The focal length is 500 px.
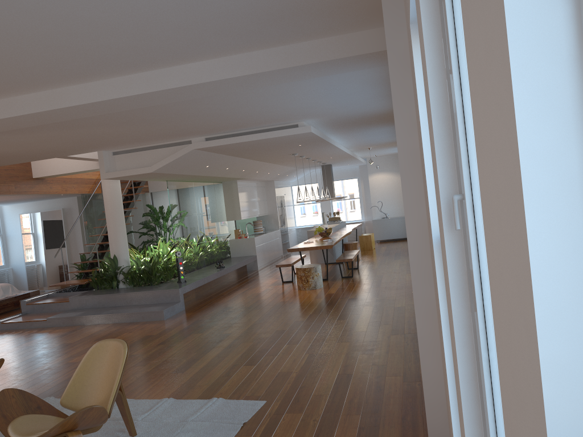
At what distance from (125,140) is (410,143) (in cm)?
518

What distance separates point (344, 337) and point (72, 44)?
12.9ft

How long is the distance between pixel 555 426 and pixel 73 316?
8.68 m

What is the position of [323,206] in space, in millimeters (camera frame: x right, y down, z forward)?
(1095, -397, 17195)

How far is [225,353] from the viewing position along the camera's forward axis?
18.3 ft

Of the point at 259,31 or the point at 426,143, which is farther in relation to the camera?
the point at 259,31

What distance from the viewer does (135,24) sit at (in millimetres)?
3194

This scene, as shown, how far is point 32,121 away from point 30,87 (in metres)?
0.64

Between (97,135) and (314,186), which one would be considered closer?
(97,135)

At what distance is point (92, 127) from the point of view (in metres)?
5.93

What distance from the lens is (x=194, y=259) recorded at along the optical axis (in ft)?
34.7

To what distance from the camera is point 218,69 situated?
4.10 metres

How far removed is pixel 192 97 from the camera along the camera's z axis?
4.62 m

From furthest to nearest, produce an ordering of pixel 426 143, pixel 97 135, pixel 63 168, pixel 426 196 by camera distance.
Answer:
pixel 63 168 → pixel 97 135 → pixel 426 196 → pixel 426 143

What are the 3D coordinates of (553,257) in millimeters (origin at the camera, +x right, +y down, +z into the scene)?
(197, 29, 379)

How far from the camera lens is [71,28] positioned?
10.3ft

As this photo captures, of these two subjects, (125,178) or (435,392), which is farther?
(125,178)

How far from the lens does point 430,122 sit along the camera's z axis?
151 centimetres

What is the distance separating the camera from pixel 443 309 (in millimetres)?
2400

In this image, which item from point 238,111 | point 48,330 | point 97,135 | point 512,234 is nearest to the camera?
point 512,234

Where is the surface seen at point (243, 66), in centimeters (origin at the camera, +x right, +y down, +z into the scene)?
(-38, -122, 405)

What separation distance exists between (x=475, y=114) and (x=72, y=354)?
6677mm

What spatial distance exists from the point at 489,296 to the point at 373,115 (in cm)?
647
